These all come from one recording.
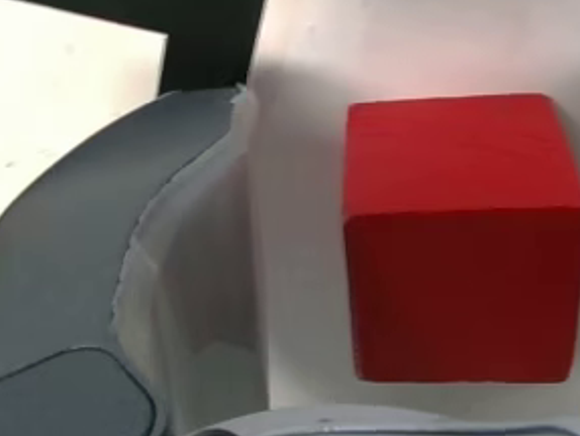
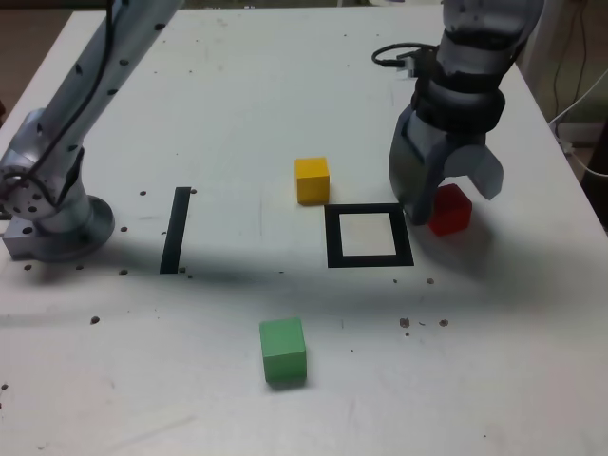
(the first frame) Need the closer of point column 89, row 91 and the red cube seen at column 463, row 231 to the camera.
The red cube seen at column 463, row 231
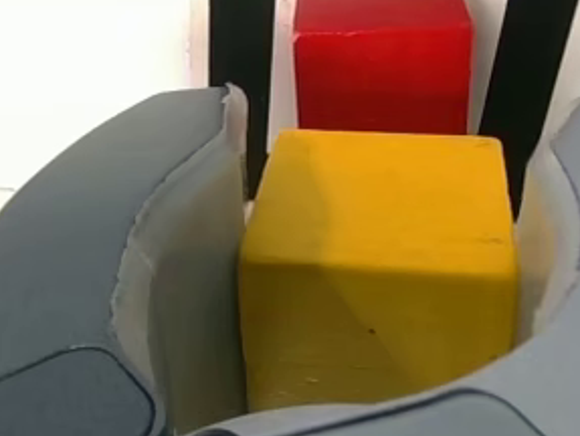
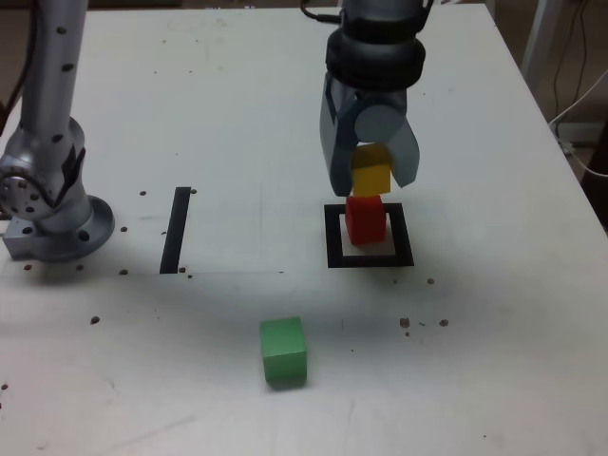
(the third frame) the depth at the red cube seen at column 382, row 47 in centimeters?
17.1cm
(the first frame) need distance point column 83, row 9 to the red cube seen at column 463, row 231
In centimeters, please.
8.7cm
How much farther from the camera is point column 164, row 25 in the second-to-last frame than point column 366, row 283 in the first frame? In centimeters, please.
8.7cm
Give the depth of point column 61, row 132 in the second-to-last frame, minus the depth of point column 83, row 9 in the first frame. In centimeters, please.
8.4cm
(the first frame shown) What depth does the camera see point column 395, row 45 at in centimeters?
15.4cm
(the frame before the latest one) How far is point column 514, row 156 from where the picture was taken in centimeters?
23.6cm
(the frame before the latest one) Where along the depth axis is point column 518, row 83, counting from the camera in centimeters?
22.2cm
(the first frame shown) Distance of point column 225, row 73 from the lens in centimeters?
16.0cm
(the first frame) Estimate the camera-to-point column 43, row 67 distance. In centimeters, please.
16.2cm
